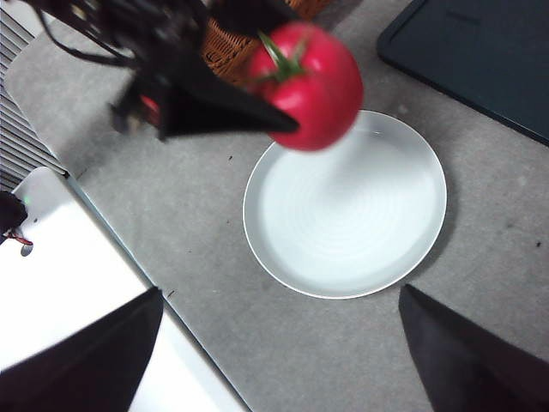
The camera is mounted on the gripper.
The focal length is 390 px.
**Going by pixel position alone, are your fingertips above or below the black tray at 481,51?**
Below

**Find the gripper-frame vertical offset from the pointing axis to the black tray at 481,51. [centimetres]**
7.4 centimeters up

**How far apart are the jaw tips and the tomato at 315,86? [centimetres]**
13.8 centimeters

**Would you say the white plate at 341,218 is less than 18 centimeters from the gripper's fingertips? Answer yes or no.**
No

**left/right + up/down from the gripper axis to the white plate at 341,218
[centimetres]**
5.6 centimeters to the right; 7.0 centimeters down

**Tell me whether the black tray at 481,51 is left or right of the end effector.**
Right

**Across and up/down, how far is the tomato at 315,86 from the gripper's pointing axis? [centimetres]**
1.9 centimeters to the right; 5.5 centimeters up

